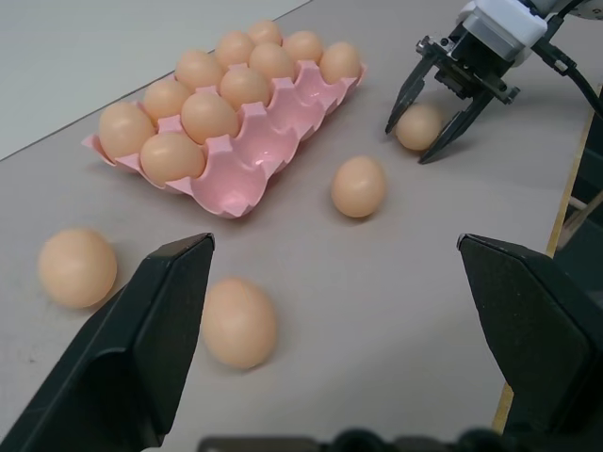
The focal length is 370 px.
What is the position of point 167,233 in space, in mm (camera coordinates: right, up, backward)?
(-90, -3, -246)

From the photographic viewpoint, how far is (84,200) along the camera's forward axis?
26.0cm

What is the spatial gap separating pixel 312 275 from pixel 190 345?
0.15m

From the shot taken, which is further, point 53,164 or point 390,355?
point 53,164

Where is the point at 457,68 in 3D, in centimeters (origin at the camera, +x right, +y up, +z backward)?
(11.9, 12.3, -28.1)

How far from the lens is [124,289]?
0.225 feet

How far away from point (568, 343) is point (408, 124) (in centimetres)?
25.9

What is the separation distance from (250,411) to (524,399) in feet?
0.46

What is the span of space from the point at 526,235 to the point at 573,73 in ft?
0.44

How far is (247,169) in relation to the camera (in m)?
0.26

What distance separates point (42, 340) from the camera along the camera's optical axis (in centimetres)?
19.8

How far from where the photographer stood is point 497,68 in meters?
0.27

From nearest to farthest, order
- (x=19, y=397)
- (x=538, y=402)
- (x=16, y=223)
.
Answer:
(x=538, y=402)
(x=19, y=397)
(x=16, y=223)

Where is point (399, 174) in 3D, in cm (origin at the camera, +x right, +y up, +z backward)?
(7.8, 4.3, -29.5)

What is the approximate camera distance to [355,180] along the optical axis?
9.68 inches

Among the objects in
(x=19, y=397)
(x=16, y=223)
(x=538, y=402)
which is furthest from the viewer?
(x=16, y=223)

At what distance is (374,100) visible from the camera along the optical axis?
362 millimetres

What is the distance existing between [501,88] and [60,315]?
33.3 centimetres

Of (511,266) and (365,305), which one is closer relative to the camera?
(511,266)

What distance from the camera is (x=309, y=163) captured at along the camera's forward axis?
301mm

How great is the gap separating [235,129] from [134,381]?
23.7 centimetres

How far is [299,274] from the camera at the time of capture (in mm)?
232

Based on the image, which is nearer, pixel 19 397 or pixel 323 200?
pixel 19 397
